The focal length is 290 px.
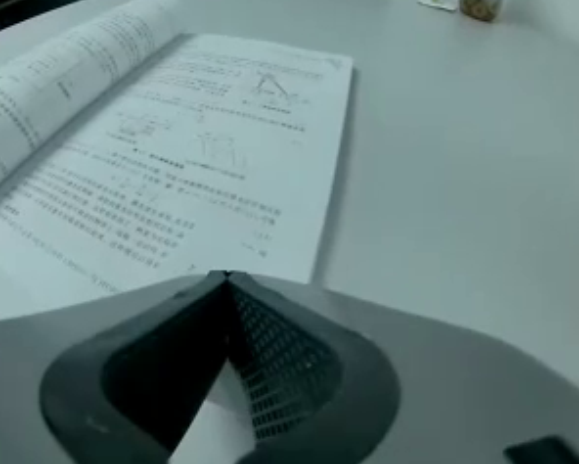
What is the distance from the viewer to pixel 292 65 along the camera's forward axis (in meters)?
0.227

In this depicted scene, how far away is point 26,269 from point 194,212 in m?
0.087

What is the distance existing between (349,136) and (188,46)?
0.186 m

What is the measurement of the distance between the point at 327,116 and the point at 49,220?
0.183m

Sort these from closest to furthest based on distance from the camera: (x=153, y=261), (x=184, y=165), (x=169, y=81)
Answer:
(x=153, y=261) → (x=184, y=165) → (x=169, y=81)

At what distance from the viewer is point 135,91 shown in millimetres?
188

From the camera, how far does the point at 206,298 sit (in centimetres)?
10.1

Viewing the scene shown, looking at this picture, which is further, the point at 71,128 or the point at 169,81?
the point at 169,81

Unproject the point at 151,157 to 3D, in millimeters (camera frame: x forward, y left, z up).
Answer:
(155, 80, 40)

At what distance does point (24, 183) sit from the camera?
0.131m

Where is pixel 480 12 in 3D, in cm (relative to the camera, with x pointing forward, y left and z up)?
(36.4, -33.5, 31.9)

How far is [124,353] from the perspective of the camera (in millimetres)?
62

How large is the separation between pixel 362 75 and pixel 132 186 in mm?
207

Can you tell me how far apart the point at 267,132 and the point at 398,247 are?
3.97 inches

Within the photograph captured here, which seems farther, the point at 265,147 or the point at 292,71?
the point at 292,71

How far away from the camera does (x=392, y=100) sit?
0.213 m

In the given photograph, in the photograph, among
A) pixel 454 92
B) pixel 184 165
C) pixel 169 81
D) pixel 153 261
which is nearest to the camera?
pixel 153 261

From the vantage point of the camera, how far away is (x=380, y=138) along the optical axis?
188 millimetres

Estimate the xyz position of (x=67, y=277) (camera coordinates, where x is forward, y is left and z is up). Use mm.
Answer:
(113, 95, -26)

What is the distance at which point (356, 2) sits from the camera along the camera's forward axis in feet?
1.159

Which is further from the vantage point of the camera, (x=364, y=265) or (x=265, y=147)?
(x=265, y=147)

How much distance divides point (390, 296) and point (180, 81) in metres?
0.204

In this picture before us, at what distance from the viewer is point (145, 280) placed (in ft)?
0.403
